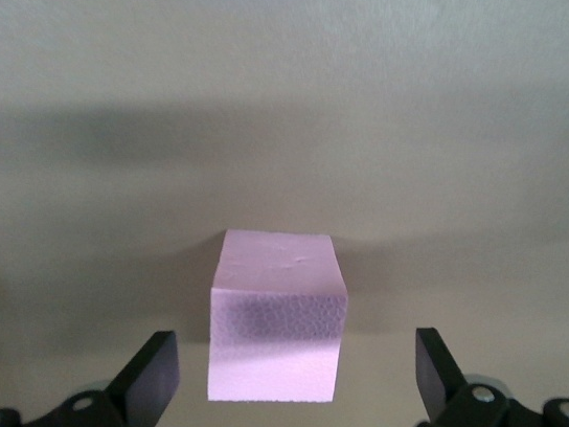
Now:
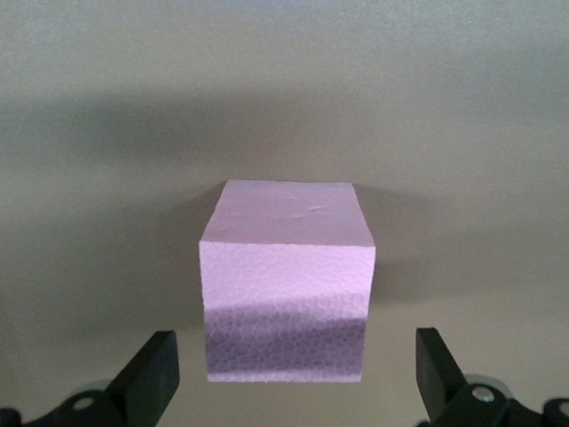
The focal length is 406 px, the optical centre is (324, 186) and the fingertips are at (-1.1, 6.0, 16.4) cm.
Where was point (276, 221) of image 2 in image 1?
[270, 270]
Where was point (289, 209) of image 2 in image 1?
[279, 260]
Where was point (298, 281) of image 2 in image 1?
[287, 322]
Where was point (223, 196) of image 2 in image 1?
[225, 246]
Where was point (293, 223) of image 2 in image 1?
[283, 273]
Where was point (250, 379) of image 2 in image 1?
[243, 398]
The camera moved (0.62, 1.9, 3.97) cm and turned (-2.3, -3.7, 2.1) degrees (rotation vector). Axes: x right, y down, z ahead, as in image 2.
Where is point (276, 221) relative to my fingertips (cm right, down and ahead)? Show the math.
In image 1: (270, 270)
Lens distortion: small
With the camera's turn undone = (270, 270) rotated by (2.3, 3.7, -2.1) degrees = (300, 254)
Parallax in y = 254 − 221 = 33 px
Pixels from centre = 254 − 186 = 68 px
Depth = (focal length × move down − pixels from centre × move ahead) ÷ parallax = (406 × 1.9 − 68 × 3.97) ÷ 33 = (771.4 − 269.96) ÷ 33 = 501.44 ÷ 33 = 15.2 cm
Right of the camera = (x − centre x) × depth ÷ focal length = (276 − 324) × 15.2 ÷ 406 = -1.8 cm
Down from the camera = (y − centre y) × depth ÷ focal length = (221 − 186) × 15.2 ÷ 406 = 1.3 cm
From the fingertips = (right, down, depth) − fingertips = (-1.8, 1.3, 15.2) − (-1.1, 6.0, 16.4) = (-0.7, -4.7, -1.2) cm
Between the fingers? no
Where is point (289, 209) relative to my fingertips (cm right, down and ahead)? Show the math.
In image 1: (279, 260)
Lens distortion: small
With the camera's turn undone = (279, 260) rotated by (2.3, 3.7, -2.1) degrees = (308, 244)
Parallax in y = 244 − 209 = 35 px
Pixels from centre = 244 − 186 = 58 px
Depth = (focal length × move down − pixels from centre × move ahead) ÷ parallax = (406 × 1.9 − 58 × 3.97) ÷ 35 = (771.4 − 230.26) ÷ 35 = 541.14 ÷ 35 = 15.5 cm
Right of the camera = (x − centre x) × depth ÷ focal length = (289 − 324) × 15.5 ÷ 406 = -1.3 cm
Down from the camera = (y − centre y) × depth ÷ focal length = (209 − 186) × 15.5 ÷ 406 = 0.9 cm
From the fingertips = (right, down, depth) − fingertips = (-1.3, 0.9, 15.5) − (-1.1, 6.0, 16.4) = (-0.2, -5.1, -0.9) cm
Between the fingers? no
